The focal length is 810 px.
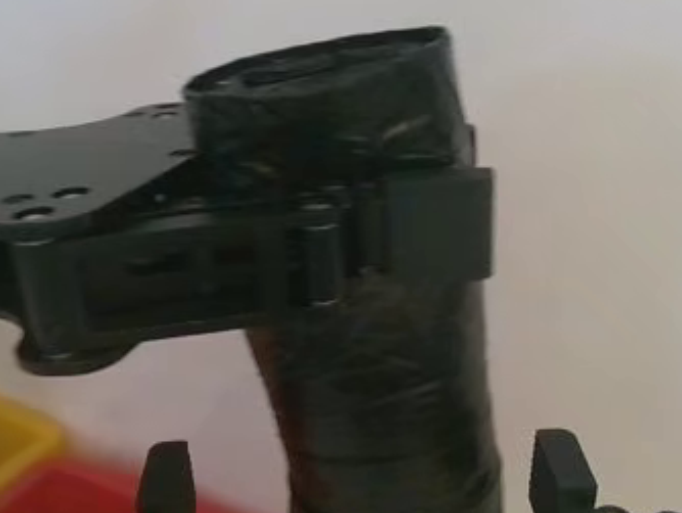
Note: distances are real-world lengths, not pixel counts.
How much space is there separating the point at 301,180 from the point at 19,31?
29.5cm

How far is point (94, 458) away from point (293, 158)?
38.3cm

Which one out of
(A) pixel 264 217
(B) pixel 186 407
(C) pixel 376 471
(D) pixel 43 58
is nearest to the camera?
(A) pixel 264 217

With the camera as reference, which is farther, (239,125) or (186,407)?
(186,407)

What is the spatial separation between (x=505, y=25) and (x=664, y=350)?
0.422ft

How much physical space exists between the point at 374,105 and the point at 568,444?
8.7 cm

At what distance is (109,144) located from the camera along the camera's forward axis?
157mm

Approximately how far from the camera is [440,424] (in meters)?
0.153

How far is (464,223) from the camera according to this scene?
0.132 metres

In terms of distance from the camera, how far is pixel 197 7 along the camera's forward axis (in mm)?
326

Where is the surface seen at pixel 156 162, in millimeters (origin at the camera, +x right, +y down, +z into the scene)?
(-32, -16, 140)

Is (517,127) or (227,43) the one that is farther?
(227,43)

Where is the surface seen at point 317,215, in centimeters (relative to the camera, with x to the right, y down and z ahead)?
(-0.4, -0.6, 12.3)

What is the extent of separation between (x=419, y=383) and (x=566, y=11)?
0.545 feet

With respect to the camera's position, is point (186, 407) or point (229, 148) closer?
point (229, 148)

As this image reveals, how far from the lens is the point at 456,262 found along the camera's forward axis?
0.441 feet

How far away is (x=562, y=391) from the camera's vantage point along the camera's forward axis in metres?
0.315

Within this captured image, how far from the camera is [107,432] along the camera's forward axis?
45.2 centimetres

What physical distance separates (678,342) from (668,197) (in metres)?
0.054

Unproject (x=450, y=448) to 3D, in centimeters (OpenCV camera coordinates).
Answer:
(2.1, 3.8, 15.6)

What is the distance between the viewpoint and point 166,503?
151 millimetres

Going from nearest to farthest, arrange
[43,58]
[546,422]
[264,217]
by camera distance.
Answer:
[264,217], [546,422], [43,58]

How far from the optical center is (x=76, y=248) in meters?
0.118
